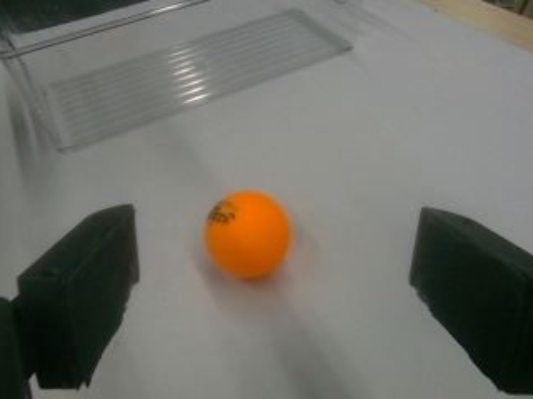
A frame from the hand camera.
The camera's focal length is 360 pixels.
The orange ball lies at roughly 15 centimeters from the camera.
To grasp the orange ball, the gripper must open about 4 centimeters.
